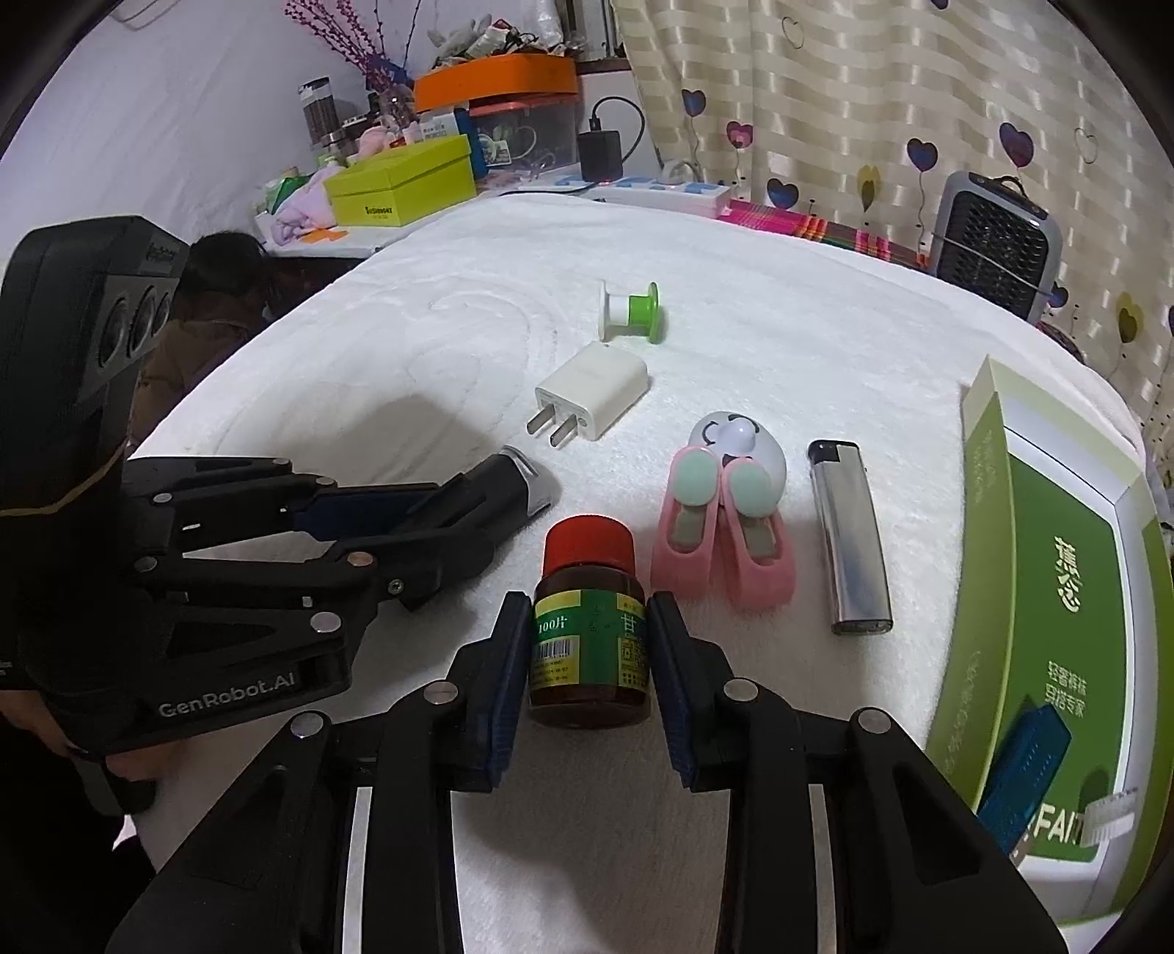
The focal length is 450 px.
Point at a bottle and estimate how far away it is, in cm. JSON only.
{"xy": [589, 632], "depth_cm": 10.1}
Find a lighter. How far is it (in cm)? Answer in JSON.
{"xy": [852, 536], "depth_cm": 13.4}
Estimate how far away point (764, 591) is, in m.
0.121
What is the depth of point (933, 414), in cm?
17.9
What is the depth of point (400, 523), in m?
0.152
